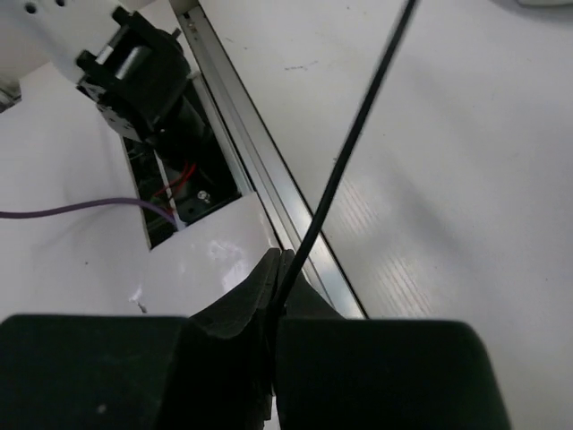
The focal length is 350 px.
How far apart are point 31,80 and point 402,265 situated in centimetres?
62.7

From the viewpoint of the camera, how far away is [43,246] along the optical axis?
414 millimetres

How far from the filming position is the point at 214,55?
47.8 centimetres

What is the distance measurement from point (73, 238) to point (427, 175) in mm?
396

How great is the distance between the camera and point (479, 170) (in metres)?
0.316

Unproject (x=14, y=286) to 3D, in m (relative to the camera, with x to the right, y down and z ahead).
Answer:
(-0.323, 0.085, 0.402)

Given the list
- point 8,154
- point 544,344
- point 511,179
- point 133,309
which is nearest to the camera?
point 544,344

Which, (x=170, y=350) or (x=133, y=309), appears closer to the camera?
(x=170, y=350)

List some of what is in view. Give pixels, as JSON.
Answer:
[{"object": "thin black cable", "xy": [354, 134]}]

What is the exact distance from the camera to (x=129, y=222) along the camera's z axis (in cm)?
39.5

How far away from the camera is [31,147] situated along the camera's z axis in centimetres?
49.2

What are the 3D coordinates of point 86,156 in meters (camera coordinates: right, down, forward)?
(-0.272, -0.073, 0.456)

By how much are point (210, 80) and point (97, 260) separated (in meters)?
0.262

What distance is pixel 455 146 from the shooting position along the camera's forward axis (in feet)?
1.087

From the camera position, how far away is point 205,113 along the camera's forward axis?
0.432 metres

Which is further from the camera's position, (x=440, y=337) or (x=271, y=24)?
(x=271, y=24)

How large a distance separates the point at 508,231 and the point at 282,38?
34.7 cm

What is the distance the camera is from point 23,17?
240mm
